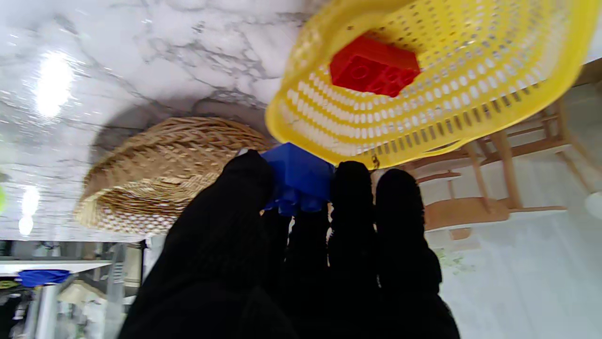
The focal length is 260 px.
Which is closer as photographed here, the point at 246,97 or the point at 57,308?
the point at 246,97

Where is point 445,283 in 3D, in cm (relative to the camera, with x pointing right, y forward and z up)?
(29.1, 49.5, -20.1)

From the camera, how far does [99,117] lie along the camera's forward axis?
24.4cm

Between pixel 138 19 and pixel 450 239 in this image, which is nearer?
pixel 138 19

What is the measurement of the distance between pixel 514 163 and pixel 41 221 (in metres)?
1.019

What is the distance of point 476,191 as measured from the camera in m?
0.534

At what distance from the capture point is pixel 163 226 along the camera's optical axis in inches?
17.64

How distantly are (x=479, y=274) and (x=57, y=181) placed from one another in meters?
0.717

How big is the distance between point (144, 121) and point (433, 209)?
0.556 m

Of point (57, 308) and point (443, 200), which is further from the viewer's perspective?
point (57, 308)

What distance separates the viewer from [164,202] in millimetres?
442

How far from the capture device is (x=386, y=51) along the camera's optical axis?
0.186 m

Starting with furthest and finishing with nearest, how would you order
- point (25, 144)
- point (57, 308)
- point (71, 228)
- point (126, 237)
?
point (57, 308)
point (126, 237)
point (71, 228)
point (25, 144)

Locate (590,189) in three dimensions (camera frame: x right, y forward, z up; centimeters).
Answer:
(55.0, 46.7, -1.8)

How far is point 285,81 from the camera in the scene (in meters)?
0.136

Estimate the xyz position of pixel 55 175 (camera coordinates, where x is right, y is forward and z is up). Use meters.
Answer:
(-0.330, 0.349, 0.006)

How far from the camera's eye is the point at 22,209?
0.466 metres

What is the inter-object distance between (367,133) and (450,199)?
1.343 ft

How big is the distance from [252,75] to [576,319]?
1.952ft

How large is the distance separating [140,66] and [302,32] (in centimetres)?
12.4

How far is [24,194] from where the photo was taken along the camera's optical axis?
0.400 meters

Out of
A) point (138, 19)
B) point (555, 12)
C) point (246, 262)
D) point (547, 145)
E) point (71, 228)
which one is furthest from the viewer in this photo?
point (71, 228)

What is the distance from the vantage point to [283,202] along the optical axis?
11.0cm
